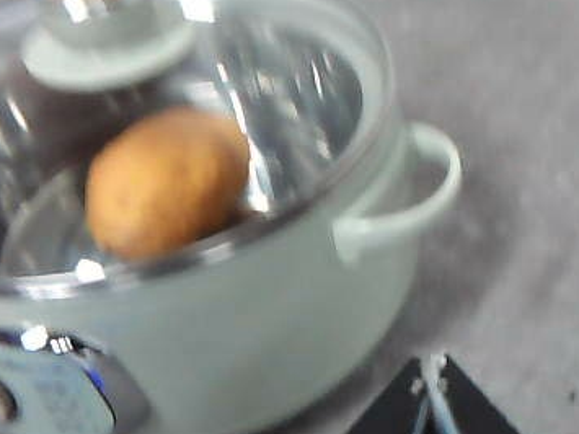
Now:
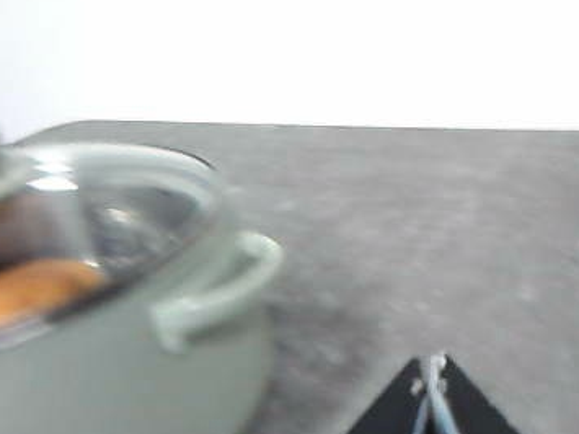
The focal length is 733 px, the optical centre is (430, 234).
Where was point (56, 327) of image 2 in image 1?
[239, 252]
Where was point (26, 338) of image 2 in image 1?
[208, 263]
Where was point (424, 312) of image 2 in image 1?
[565, 188]
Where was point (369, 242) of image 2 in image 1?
[501, 86]
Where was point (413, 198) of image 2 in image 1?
[548, 31]
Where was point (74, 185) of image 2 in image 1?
[212, 22]
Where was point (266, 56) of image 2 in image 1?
out of view
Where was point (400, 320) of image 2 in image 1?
[539, 194]
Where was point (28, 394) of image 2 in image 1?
[214, 311]
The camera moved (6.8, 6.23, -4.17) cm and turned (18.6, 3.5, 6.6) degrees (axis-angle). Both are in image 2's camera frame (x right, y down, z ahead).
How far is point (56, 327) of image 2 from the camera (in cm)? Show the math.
Same point in image 1: (239, 252)
Lens distortion: small
With the camera's turn undone = (239, 252) rotated by (-18.6, -3.5, -6.6) degrees = (193, 531)
Shift in y = 531 - 327 = 204 px
Pixels from centre = 531 - 234 = 297 px
Depth = (focal length × move down - pixels from centre × move ahead) / shift = (733 × 6.23 - 297 × (-4.17)) / 204 = (4566.59 - (-1238.49)) / 204 = 5805.08 / 204 = 28.5 cm
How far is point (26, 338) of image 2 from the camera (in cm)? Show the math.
Same point in image 1: (208, 263)
Lens distortion: small
With the camera's turn undone = (208, 263) rotated by (-18.6, -3.5, -6.6) degrees = (159, 548)
Shift in y = 548 - 338 = 210 px
Pixels from centre = 548 - 234 = 314 px
Depth = (focal length × move down - pixels from centre × move ahead) / shift = (733 × 6.23 - 314 × (-4.17)) / 210 = (4566.59 - (-1309.38)) / 210 = 5875.97 / 210 = 28.0 cm
